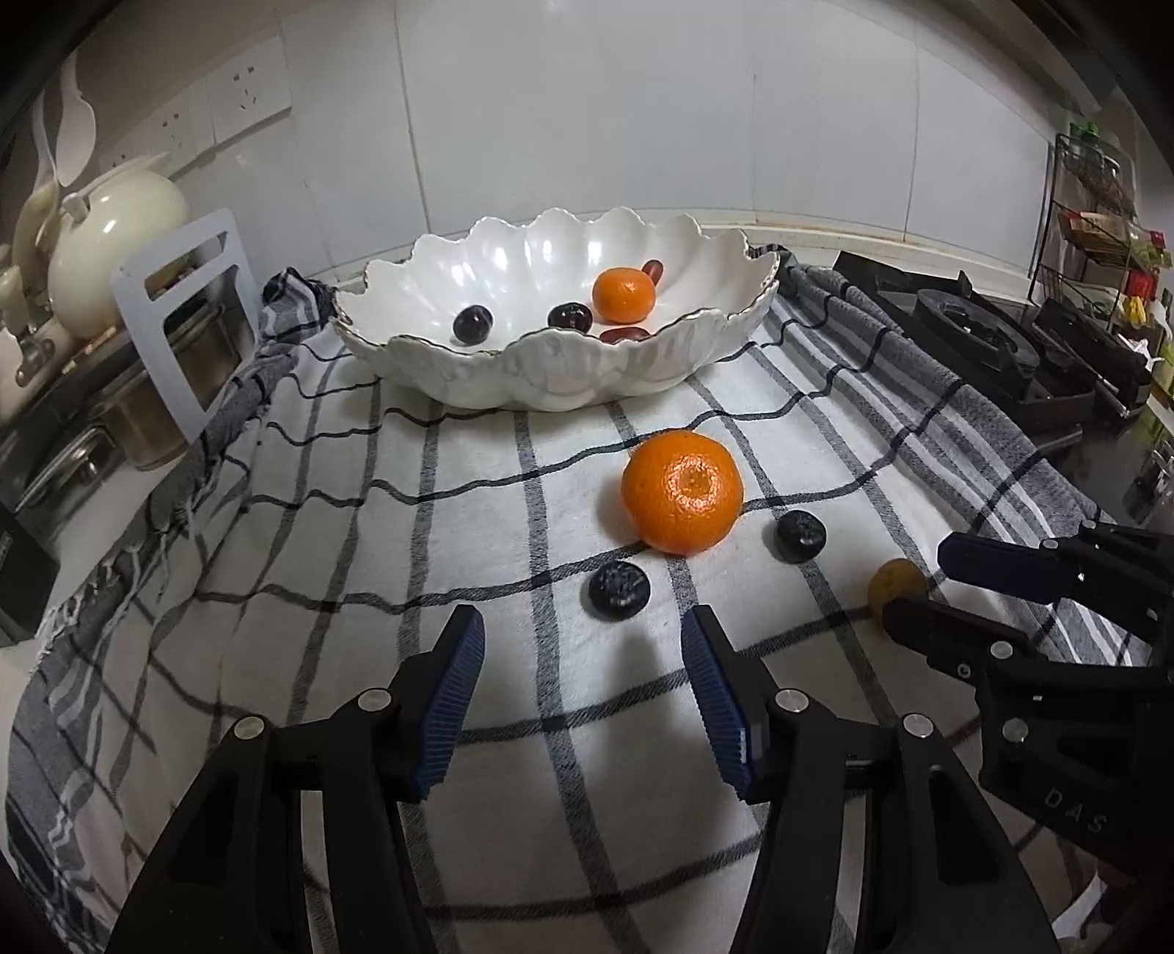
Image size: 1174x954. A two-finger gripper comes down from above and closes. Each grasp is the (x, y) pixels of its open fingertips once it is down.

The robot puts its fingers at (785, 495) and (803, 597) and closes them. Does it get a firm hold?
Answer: Yes

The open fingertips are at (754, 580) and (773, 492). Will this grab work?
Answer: No

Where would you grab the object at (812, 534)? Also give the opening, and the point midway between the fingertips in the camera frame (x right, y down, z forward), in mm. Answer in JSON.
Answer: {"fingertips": [[784, 606], [807, 490]], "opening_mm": 64, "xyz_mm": [88, 18, 168]}

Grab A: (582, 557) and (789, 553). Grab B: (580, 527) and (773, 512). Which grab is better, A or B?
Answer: B

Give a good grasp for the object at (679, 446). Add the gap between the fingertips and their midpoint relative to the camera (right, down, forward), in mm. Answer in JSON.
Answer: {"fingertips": [[604, 506], [751, 506]], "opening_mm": 60, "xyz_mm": [39, 3, 177]}

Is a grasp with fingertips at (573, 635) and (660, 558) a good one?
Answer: No

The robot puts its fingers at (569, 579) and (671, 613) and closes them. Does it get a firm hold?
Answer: Yes

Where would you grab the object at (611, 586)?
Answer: [[566, 571], [677, 620]]

